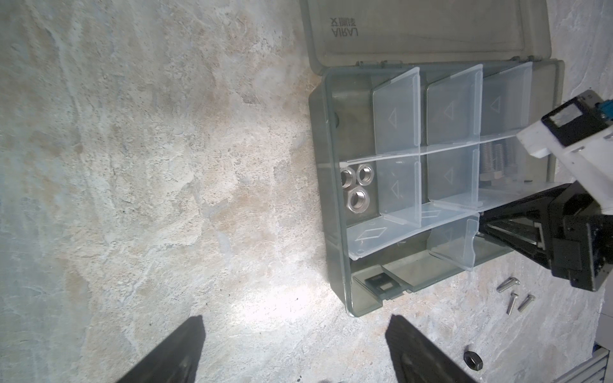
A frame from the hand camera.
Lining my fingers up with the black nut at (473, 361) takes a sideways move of 11.1 inches right.
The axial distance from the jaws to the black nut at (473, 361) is 5.2 inches.
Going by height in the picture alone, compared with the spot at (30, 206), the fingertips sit lower.
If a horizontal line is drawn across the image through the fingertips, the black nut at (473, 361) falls below it.
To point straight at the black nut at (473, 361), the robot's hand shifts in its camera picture down.
